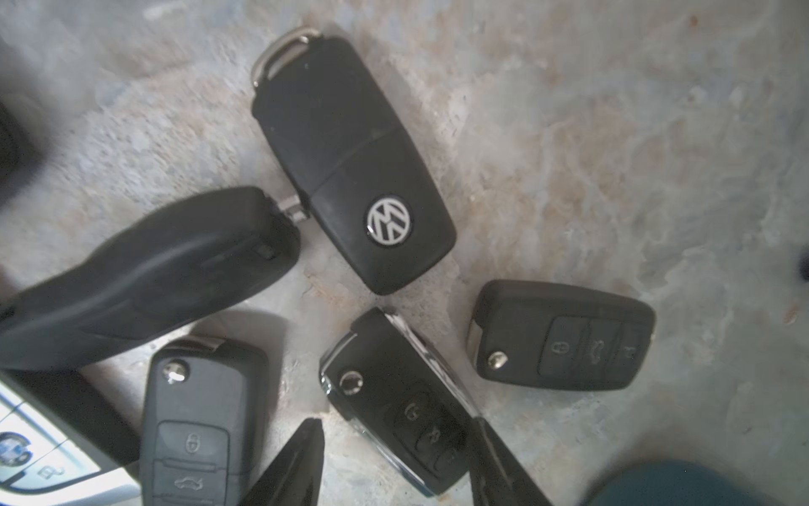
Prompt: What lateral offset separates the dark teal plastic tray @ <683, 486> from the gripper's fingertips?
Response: 0.118 m right

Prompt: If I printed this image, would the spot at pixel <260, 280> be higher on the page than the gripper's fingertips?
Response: yes

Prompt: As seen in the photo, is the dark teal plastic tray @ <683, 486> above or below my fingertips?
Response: below

